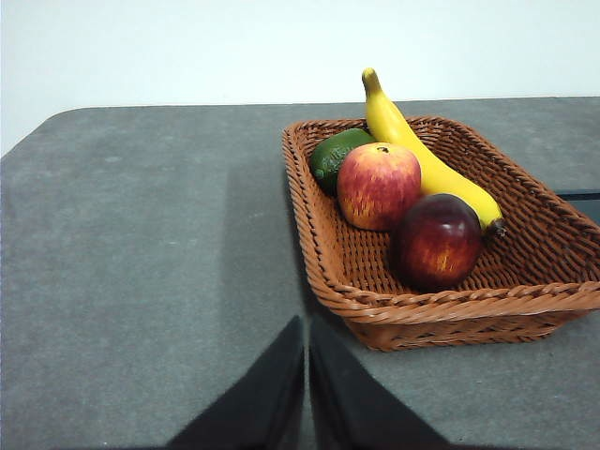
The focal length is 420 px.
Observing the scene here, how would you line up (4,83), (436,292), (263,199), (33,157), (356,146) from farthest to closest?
(4,83) → (33,157) → (263,199) → (356,146) → (436,292)

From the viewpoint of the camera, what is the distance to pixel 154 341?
0.274 meters

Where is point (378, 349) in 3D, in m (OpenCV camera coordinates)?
(0.044, 0.076, 0.263)

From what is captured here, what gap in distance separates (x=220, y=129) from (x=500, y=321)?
0.469m

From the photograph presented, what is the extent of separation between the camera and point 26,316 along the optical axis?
291 millimetres

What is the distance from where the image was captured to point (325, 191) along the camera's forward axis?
0.410m

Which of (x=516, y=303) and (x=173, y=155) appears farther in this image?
(x=173, y=155)

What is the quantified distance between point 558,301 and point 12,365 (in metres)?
0.313

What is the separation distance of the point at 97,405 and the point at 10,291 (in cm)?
13.7

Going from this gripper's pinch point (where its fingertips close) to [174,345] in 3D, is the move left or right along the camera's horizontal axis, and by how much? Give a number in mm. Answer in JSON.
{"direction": "left", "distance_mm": 85}

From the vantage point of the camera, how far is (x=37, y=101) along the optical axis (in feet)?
2.199

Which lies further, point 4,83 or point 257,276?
point 4,83

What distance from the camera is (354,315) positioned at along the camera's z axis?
0.217 meters

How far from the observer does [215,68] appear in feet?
2.232

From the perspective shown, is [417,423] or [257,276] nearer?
[417,423]

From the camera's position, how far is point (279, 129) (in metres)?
0.612

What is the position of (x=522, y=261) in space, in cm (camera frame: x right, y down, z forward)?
(16.1, 2.6, 31.9)

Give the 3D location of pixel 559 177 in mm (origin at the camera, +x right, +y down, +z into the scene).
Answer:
(290, -55, 493)

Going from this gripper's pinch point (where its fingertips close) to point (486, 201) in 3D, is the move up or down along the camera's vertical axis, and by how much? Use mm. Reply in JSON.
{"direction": "up", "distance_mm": 49}

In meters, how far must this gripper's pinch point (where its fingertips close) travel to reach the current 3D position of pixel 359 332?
0.141

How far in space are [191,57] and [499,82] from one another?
528 millimetres

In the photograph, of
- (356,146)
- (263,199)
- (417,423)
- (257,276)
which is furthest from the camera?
(263,199)

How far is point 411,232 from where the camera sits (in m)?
0.286

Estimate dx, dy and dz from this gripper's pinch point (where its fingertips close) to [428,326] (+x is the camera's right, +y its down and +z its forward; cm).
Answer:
(6.9, 2.9, 12.2)

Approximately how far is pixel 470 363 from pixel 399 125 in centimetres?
23.7

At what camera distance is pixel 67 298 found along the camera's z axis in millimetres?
306

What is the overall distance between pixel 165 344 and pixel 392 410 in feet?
0.746
